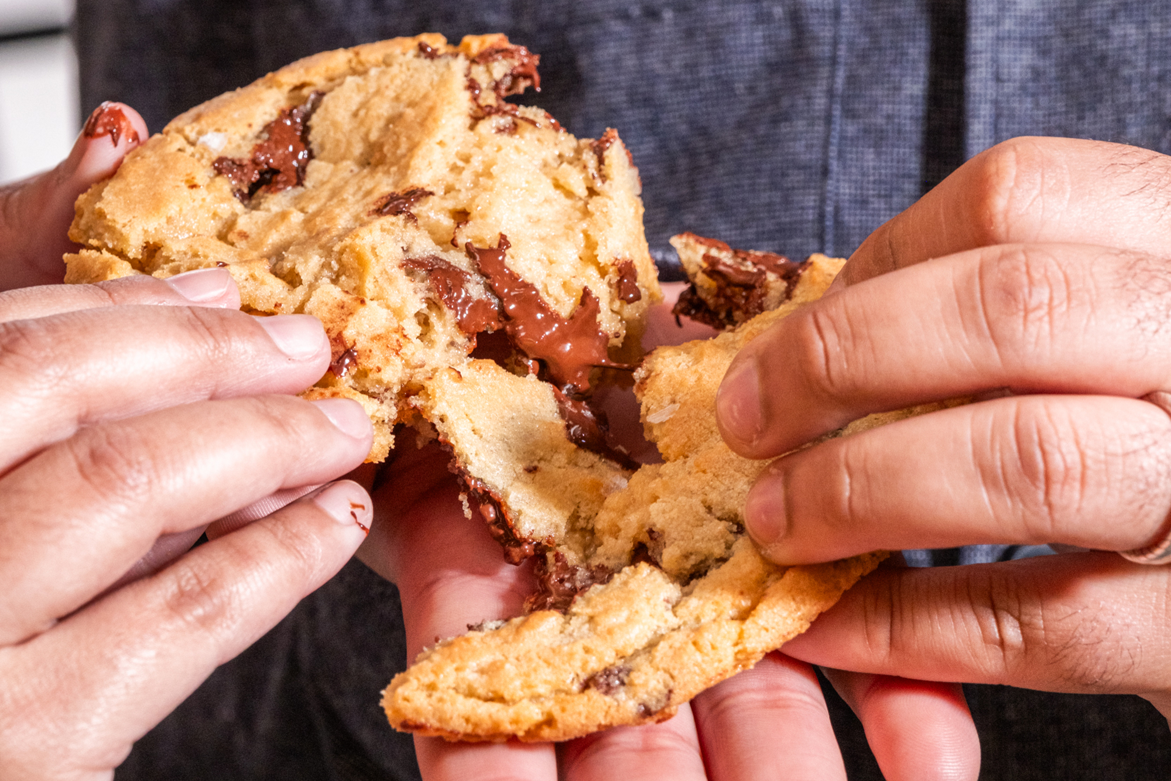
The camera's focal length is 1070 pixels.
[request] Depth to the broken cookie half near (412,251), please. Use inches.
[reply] It's about 5.3 inches away.
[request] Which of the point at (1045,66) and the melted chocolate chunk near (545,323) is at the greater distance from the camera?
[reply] The point at (1045,66) is the more distant one.
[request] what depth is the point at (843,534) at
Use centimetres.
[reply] Close to 10.7 centimetres.
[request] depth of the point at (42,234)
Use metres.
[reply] I'd estimate 0.158 metres.
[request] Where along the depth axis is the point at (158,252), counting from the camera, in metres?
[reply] 0.137 metres, roughly.
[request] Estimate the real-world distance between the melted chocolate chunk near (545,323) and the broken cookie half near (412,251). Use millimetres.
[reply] About 19 millimetres.
